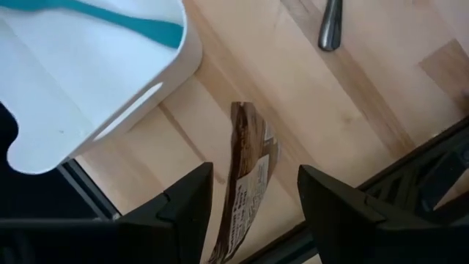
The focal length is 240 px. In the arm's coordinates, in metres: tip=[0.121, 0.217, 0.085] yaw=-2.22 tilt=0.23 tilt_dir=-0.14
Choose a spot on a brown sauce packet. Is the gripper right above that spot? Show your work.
Brown sauce packet: pixel (245, 182)
Spot straight below the gripper: (258, 161)
Gap right in the image ≈ -0.005 m
Gap up in the image ≈ -0.006 m
Image right, in the arm's axes = (cos(yaw), sin(yaw)) = (cos(-2.22), sin(-2.22)) = (-0.605, -0.797)
Image up, in the arm's axes = (-sin(yaw), cos(yaw)) = (0.797, -0.605)
Move = gap right × image right + gap up × image up = -0.005 × (-0.605, -0.797) + (-0.006) × (0.797, -0.605) = (-0.002, 0.008) m
Target = tip + move = (0.121, 0.217) + (-0.002, 0.008) = (0.119, 0.225) m
Length of the move = √((-0.002)² + 0.008²) = 0.008 m
Lined up (within 0.02 m)? 0.008 < 0.02, so yes
